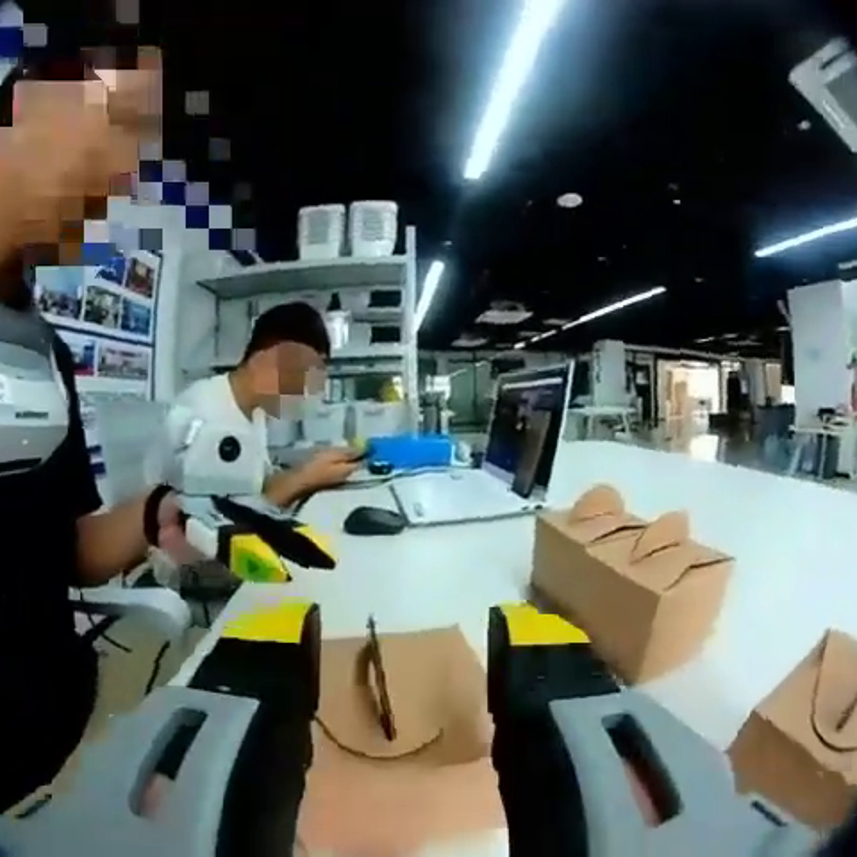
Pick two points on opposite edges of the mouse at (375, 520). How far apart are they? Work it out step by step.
Physical size ≈ 9.6 cm
Endpoints: (345, 520), (406, 520)
Apparent size = 406 − 345 = 61 px
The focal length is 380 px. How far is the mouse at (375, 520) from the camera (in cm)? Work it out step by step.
Distance = focal length × physical size ÷ apparent size = 380 × 9.6 ÷ 61 = 59.8 cm
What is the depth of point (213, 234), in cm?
242.7
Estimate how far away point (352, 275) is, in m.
2.37
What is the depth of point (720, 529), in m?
0.41
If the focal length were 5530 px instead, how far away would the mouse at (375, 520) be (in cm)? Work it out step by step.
Distance = focal length × physical size ÷ apparent size = 5530 × 9.6 ÷ 61 = 870.3 cm
